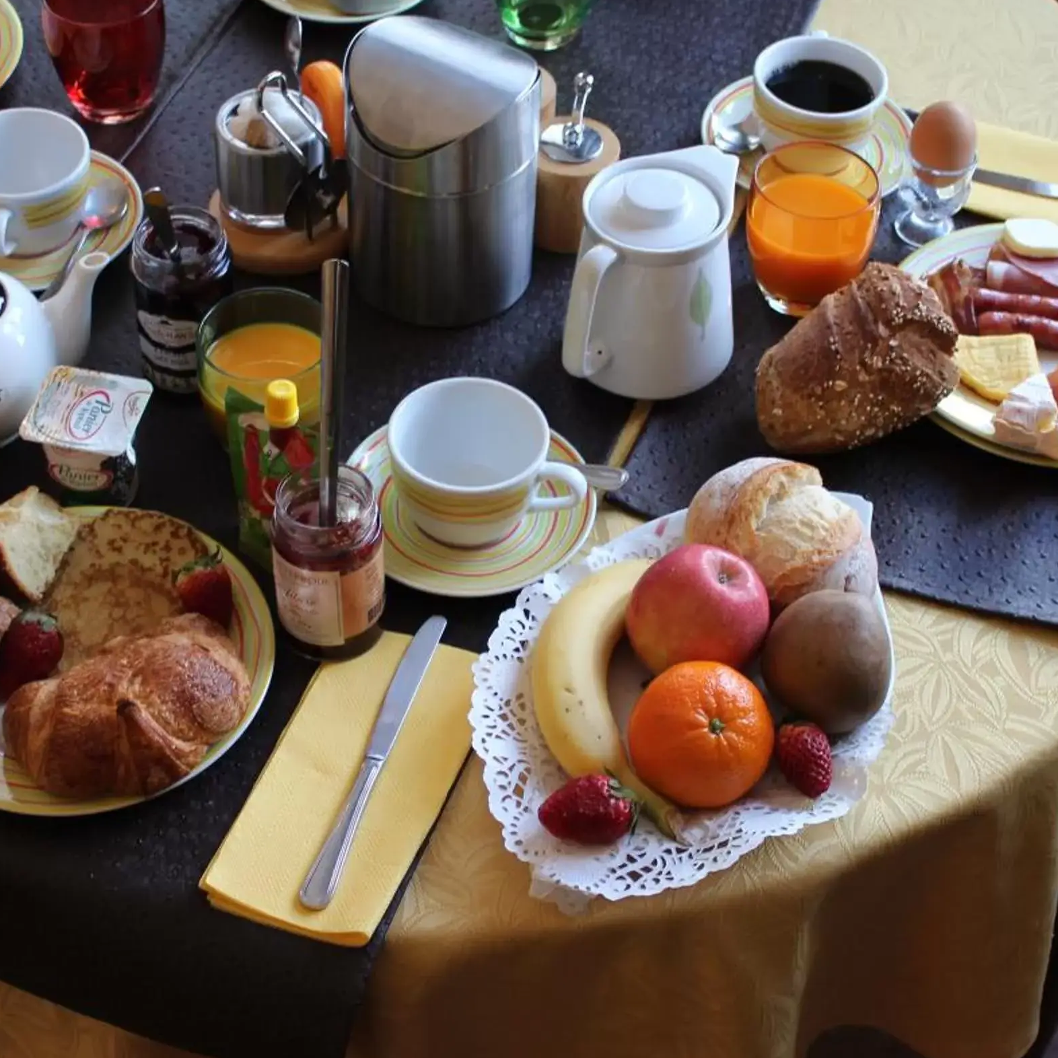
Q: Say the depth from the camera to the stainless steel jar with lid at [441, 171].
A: Roughly 1.63 m
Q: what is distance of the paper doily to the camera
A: Roughly 1.42 m
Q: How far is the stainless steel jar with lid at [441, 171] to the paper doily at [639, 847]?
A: Roughly 0.43 m
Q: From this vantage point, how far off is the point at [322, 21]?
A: Roughly 1.91 m
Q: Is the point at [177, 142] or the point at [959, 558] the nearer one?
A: The point at [959, 558]
